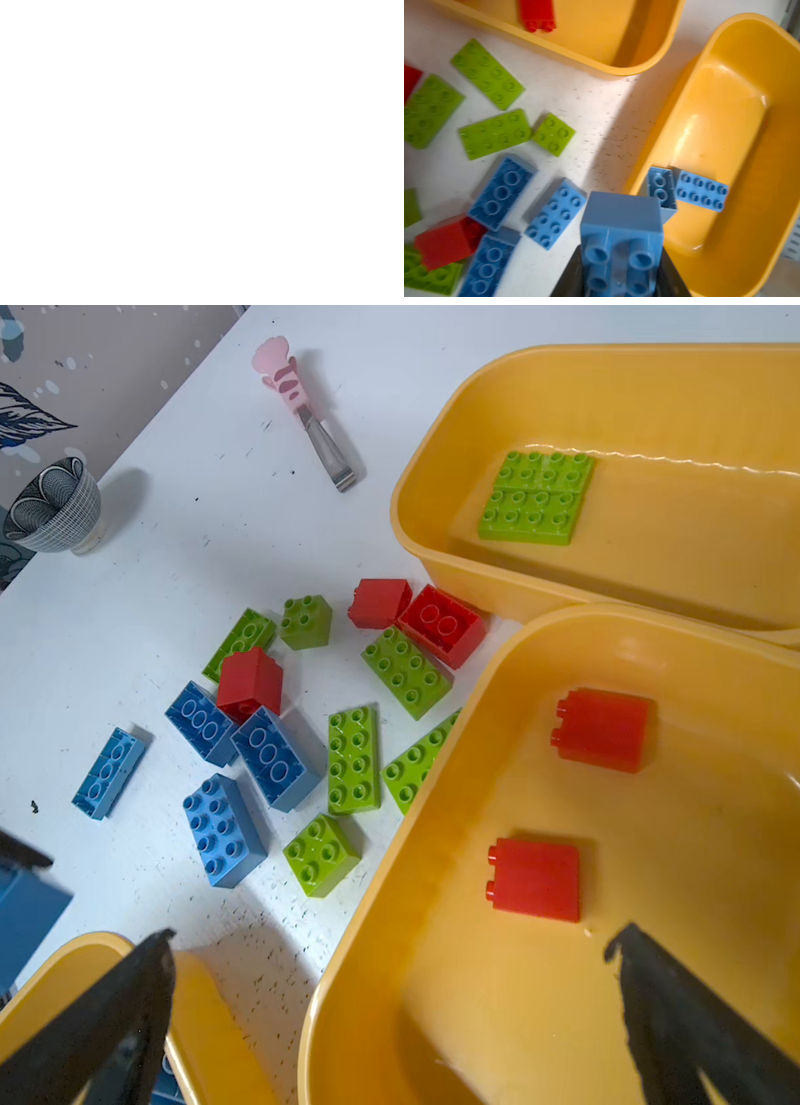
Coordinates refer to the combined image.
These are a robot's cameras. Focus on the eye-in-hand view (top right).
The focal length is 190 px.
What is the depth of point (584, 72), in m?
0.212
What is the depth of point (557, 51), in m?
0.145
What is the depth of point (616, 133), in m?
0.221
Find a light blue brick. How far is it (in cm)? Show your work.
Location: (621, 230)
Edge pixels: (581, 254), (661, 254)
Apparent size = 661 - 581 = 80 px
Real size ≈ 3.1 cm
Depth = focal length × real size / apparent size = 190 × 3.1 / 80 = 7.4 cm
